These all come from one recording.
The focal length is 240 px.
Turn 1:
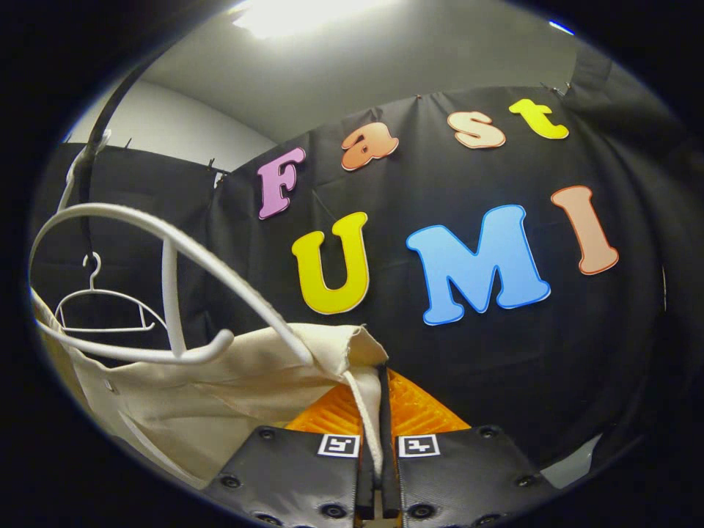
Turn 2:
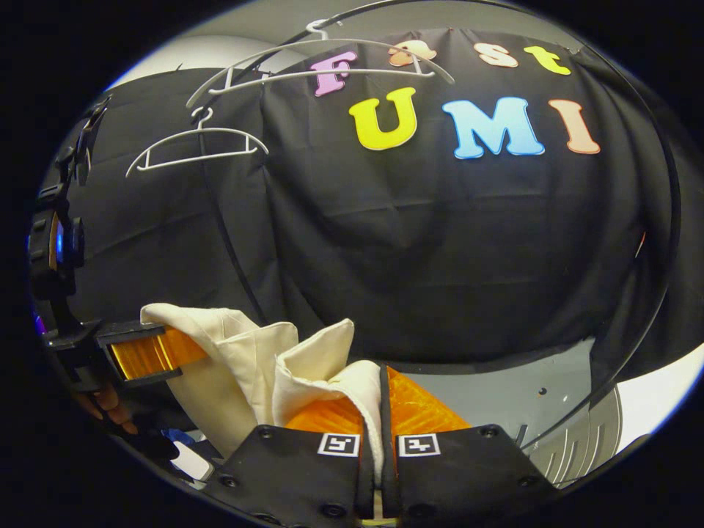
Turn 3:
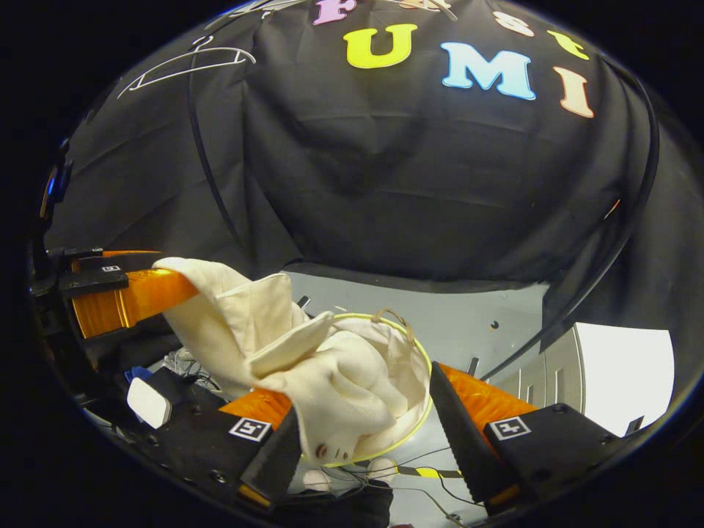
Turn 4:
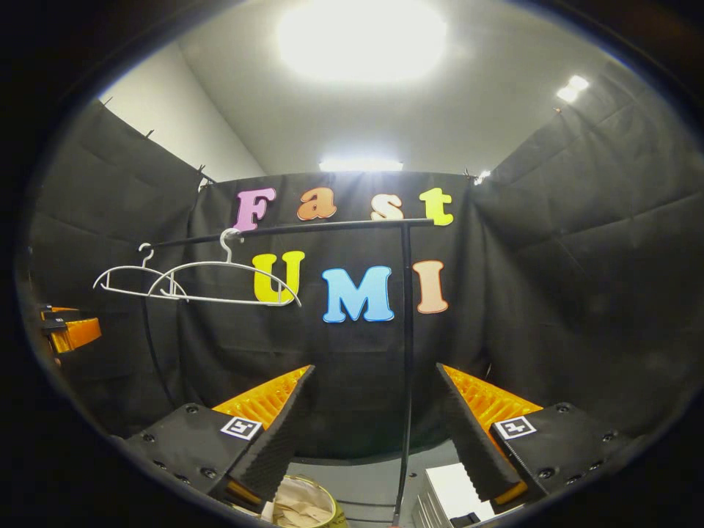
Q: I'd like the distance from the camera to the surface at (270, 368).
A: About 40.8 in
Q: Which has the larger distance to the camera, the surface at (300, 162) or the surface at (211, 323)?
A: The surface at (300, 162)
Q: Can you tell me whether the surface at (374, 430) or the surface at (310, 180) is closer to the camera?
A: The surface at (374, 430)
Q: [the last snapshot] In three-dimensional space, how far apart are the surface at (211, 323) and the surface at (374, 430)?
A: About 42.5 in
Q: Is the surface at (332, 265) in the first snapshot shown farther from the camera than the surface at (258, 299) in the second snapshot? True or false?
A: False
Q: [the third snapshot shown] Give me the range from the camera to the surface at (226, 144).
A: About 32.4 in
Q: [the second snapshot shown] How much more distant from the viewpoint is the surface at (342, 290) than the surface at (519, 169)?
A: About 18.7 in
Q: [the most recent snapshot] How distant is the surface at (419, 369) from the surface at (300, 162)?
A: About 120.5 in
